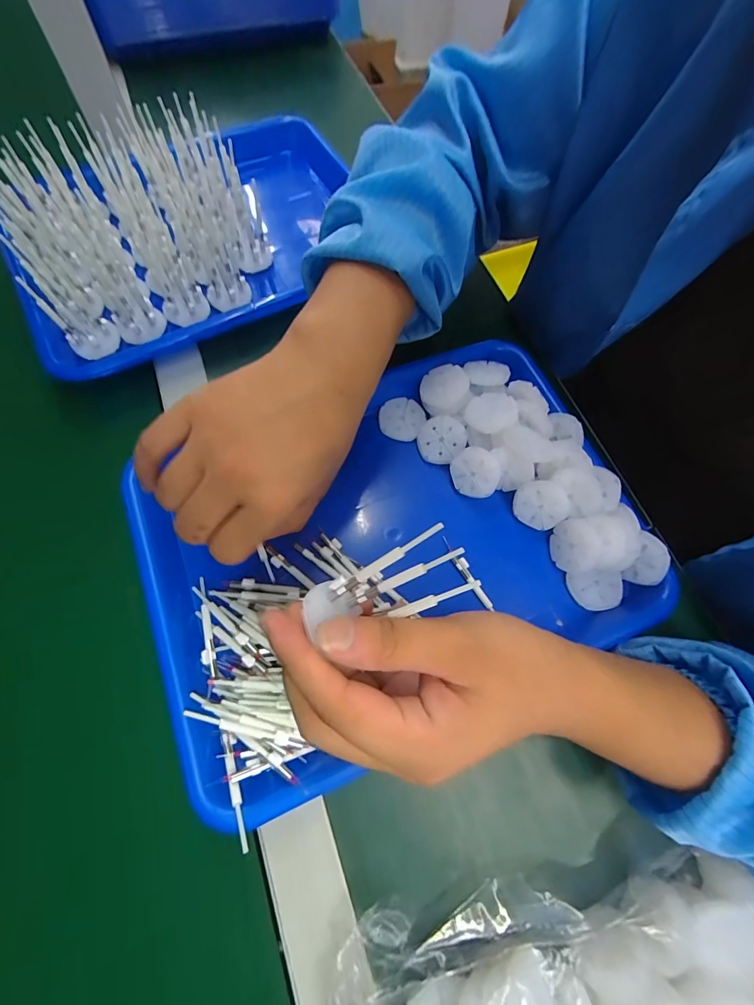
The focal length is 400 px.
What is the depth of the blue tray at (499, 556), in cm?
28.3
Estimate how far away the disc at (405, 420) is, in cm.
33.0
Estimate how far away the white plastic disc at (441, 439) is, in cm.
31.8
